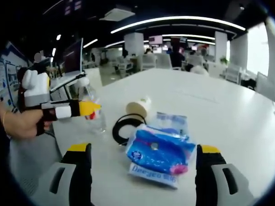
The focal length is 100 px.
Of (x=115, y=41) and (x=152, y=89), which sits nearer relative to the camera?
(x=152, y=89)

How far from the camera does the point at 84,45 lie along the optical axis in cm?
468.9

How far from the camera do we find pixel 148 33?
482.5cm

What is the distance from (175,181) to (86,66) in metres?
6.339

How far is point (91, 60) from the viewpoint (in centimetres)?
506.0

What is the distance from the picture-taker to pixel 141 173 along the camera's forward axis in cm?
14.1

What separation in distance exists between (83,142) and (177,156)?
26.4 cm

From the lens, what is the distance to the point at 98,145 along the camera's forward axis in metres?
0.241

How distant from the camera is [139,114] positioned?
29.9 centimetres

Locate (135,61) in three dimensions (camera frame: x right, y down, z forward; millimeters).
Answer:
(-109, -1639, 3580)

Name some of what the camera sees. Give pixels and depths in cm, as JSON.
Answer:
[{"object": "blue tissue pack", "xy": [162, 155], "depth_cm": 17.0}]

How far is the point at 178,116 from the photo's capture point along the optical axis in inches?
10.88

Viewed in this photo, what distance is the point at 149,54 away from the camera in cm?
267.0

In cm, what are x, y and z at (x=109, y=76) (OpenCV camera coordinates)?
(-131.0, -120.6, 426.4)

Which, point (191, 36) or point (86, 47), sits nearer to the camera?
point (191, 36)

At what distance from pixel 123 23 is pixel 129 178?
210.51 inches

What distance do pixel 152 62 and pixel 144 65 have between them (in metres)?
0.286

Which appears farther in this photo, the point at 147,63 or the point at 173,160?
the point at 147,63
